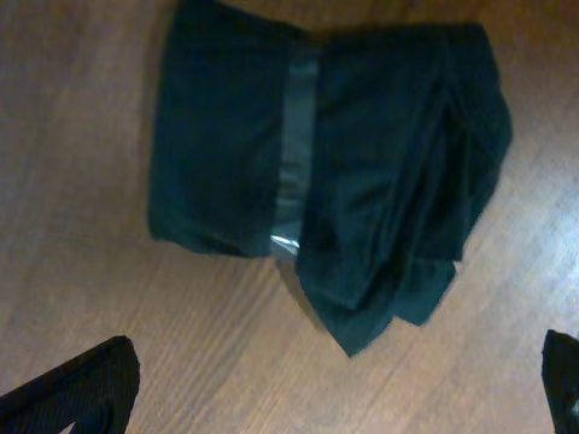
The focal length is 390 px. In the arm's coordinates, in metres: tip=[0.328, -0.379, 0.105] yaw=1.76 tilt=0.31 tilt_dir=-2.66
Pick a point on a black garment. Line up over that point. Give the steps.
Black garment: at (413, 119)
Spot straight below the gripper: (341, 272)
Gap right in the picture ≈ 0.029 m
Gap up in the picture ≈ 0.066 m
Picture right, in the arm's axes = (cos(yaw), sin(yaw)) = (cos(1.76), sin(1.76)) = (-0.188, 0.982)
Picture up, in the arm's axes = (-sin(yaw), cos(yaw)) = (-0.982, -0.188)
Move = gap right × picture right + gap up × picture up = 0.029 × (-0.188, 0.982) + 0.066 × (-0.982, -0.188) = (-0.070, 0.016) m
New position = tip + move = (0.328, -0.379) + (-0.070, 0.016) = (0.258, -0.363) m
Distance to move = √((-0.070)² + 0.016²) = 0.072 m
Lined up already (within 0.02 m)? 0.072 ≥ 0.02, so no
